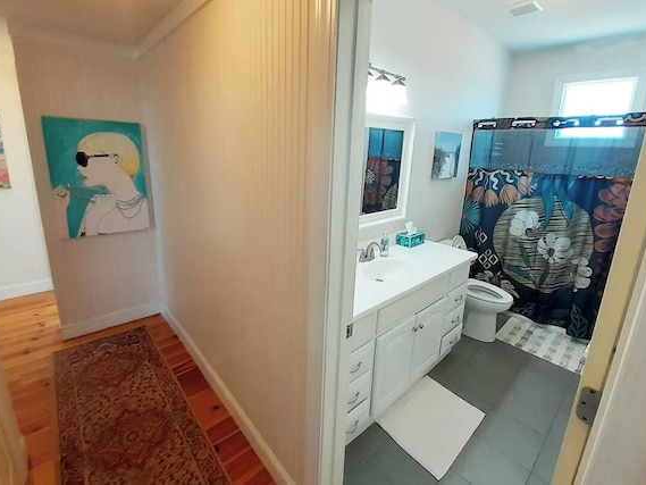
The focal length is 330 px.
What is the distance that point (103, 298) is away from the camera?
2663 mm

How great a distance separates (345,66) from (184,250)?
178 centimetres

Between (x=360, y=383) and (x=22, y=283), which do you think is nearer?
(x=360, y=383)

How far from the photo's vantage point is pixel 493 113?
3.31 m

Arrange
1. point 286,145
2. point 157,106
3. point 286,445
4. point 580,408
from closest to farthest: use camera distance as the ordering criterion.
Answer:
point 580,408 → point 286,145 → point 286,445 → point 157,106

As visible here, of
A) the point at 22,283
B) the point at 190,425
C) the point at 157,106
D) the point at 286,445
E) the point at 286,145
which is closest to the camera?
the point at 286,145

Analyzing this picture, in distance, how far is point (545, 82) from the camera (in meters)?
3.25

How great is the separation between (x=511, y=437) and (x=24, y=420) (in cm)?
277

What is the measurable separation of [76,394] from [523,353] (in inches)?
126

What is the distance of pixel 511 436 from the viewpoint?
6.10 ft

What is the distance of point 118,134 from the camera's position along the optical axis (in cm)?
241

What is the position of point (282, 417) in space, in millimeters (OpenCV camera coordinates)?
(-188, 794, 1471)

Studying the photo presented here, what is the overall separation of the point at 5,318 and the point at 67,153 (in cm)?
172

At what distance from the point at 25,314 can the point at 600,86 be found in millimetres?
5681

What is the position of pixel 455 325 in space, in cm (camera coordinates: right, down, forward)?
(99, 62, 246)

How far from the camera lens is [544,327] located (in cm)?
303

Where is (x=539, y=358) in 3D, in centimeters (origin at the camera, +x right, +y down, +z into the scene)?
(167, 90, 257)

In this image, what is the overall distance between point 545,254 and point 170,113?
10.6 ft

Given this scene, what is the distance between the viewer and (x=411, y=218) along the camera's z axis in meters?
2.68

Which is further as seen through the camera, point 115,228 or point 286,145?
point 115,228

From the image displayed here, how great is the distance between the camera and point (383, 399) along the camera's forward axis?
1.87 meters

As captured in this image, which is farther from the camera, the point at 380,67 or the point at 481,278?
the point at 481,278

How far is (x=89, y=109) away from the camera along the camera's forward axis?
229 cm
